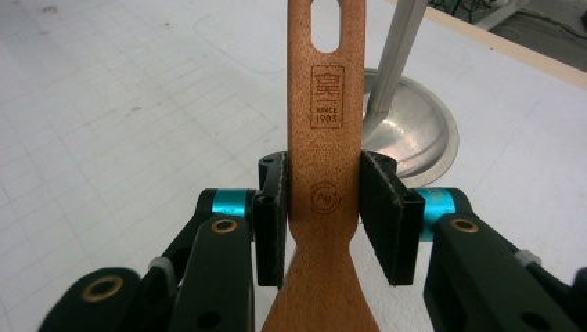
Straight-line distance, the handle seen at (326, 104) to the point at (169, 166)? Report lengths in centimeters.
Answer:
18.6 cm
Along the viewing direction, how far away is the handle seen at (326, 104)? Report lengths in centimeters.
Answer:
8.8 cm
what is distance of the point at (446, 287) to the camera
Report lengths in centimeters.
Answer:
6.6 cm
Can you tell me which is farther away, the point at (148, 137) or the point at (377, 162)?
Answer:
the point at (148, 137)
